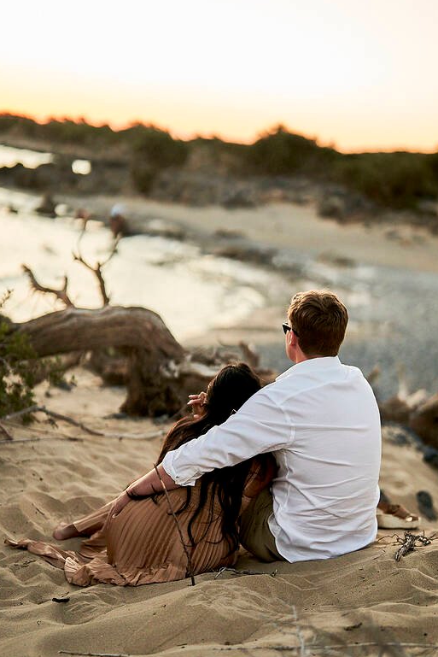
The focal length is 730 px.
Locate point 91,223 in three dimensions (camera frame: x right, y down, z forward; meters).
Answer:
(-5.64, -4.65, 32.68)

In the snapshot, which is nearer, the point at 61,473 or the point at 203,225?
the point at 61,473

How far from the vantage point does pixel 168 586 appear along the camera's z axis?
3487 mm

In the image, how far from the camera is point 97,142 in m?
68.4

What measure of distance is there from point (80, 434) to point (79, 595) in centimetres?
288

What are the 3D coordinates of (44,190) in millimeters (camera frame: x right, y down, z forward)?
(-10816, -8578, 45794)

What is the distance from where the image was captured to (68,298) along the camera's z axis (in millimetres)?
6789

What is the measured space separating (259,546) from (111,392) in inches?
190

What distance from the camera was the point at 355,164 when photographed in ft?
138

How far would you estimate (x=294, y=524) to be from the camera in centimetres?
357

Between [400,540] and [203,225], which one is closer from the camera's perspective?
[400,540]

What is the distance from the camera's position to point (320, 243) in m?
28.1

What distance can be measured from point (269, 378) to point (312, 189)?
3382 cm

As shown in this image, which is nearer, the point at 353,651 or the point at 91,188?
the point at 353,651

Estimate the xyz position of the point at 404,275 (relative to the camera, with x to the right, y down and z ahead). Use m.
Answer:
(5.46, -1.56, 21.86)

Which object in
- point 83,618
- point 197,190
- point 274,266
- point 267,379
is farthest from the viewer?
point 197,190

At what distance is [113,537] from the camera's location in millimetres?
3679

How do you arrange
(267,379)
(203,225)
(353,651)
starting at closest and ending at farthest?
(353,651)
(267,379)
(203,225)

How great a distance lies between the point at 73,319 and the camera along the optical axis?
6568 millimetres

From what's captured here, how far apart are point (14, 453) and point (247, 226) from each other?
88.6 feet

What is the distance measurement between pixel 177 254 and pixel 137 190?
1888 cm

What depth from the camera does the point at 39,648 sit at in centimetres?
291

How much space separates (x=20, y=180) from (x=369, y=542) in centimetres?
4701
